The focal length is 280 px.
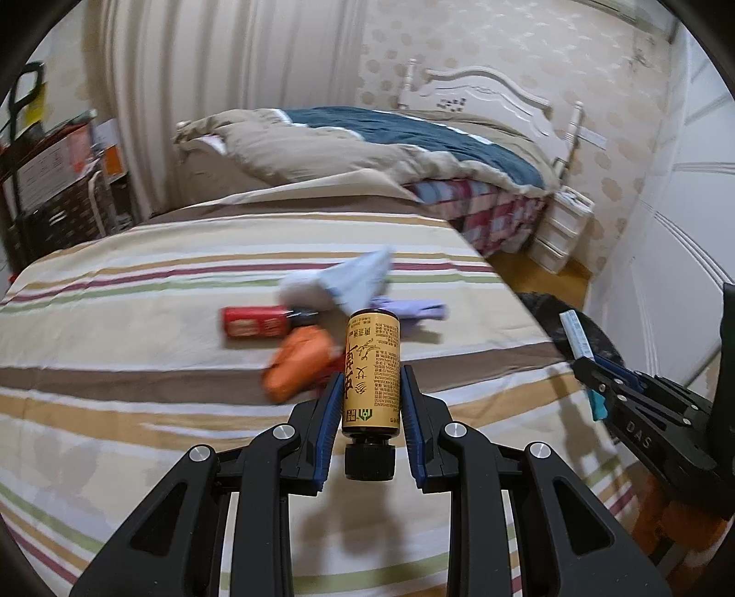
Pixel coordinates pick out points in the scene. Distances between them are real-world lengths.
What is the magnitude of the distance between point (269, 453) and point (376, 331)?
0.066 meters

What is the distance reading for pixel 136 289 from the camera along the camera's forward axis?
217 millimetres

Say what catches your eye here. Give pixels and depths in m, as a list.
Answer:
- striped bedspread (138, 331): 0.184 m

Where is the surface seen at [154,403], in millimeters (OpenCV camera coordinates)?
(-149, 66, 146)

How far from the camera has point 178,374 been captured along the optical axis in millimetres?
167

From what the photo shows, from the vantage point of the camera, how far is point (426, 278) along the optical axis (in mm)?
289

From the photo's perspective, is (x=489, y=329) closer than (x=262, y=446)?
No

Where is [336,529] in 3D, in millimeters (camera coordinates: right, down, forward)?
(-18, 119, 117)

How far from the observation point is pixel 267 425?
0.157m

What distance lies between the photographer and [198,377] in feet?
0.556

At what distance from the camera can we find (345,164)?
1.483 ft

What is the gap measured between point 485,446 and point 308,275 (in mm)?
168

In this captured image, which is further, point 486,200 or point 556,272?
point 556,272

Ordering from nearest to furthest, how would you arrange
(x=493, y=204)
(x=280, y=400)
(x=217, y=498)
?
(x=217, y=498) → (x=280, y=400) → (x=493, y=204)

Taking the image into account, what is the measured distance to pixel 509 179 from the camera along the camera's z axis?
2.741 ft

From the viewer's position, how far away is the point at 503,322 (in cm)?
25.6

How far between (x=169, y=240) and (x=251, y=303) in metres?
0.175

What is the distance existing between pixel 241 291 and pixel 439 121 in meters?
2.096
